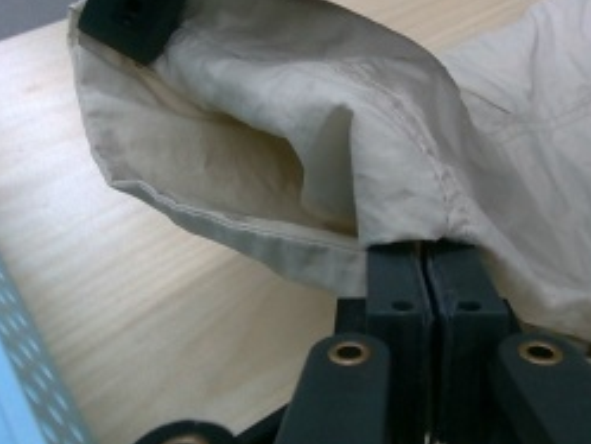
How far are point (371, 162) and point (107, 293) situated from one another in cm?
18.0

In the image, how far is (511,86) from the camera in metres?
0.298

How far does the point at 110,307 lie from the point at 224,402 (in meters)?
0.074

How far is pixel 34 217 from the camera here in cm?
29.2

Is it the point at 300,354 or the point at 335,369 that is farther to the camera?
the point at 300,354

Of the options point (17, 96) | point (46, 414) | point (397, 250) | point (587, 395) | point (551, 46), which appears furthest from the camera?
point (17, 96)

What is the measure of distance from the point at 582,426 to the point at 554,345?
0.057 ft

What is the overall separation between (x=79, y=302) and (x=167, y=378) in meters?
0.062

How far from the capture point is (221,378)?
0.699ft

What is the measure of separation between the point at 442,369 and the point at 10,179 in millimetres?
303

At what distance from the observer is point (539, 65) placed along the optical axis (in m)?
0.305

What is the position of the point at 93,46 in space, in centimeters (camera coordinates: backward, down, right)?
(-17.4, -5.5, -6.2)

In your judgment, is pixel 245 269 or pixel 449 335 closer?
pixel 449 335

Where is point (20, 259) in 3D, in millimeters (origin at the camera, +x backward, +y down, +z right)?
(-273, 19, -132)

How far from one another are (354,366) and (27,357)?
152mm

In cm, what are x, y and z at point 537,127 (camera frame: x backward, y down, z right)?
(-27.7, -5.4, 13.7)

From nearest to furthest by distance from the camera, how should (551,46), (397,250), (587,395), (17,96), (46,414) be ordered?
(587,395), (397,250), (46,414), (551,46), (17,96)

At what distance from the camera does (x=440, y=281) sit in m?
0.085

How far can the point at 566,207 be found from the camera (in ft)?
0.769

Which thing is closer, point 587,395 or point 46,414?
point 587,395

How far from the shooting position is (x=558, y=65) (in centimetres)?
30.1

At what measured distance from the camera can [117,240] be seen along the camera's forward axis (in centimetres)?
27.2

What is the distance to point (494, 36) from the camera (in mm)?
331
